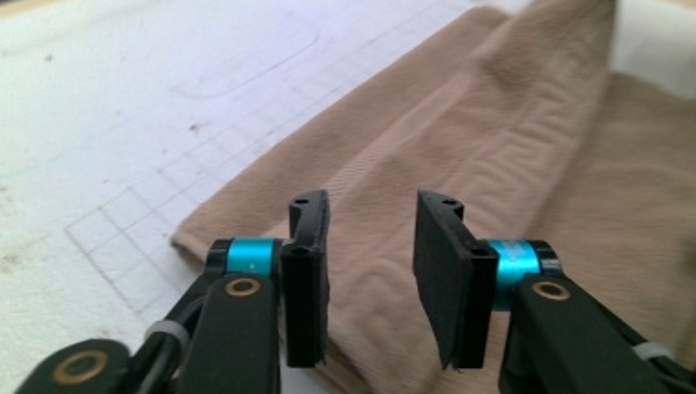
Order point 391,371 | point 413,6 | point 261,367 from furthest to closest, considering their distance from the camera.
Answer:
point 413,6 > point 391,371 > point 261,367

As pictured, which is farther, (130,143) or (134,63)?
(134,63)

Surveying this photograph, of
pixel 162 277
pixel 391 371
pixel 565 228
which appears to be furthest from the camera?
pixel 565 228

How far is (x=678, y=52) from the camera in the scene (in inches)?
15.02

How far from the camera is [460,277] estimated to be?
0.08 m

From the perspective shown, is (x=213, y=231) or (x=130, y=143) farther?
(x=130, y=143)

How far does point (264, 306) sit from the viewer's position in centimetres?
6.4

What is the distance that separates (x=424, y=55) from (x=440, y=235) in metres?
0.26

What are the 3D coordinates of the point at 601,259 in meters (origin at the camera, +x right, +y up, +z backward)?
(0.132, -0.033, -0.210)

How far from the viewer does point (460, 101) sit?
0.27 metres

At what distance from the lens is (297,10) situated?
38.7 cm

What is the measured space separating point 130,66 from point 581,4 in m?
0.34

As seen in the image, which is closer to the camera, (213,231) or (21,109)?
(213,231)

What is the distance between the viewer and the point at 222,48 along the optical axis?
0.33 meters

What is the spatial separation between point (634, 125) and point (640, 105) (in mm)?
25

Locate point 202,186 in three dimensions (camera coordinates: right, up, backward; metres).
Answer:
(-0.086, 0.006, -0.230)

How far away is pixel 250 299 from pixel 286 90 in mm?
254

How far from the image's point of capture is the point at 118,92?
0.28m

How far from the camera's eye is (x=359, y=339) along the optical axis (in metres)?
0.16

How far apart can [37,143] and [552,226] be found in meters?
0.31

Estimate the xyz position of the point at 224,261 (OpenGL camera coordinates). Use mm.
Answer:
(-25, -13, -81)

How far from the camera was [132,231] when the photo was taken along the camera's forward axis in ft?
0.68

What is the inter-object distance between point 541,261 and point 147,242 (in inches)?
7.43
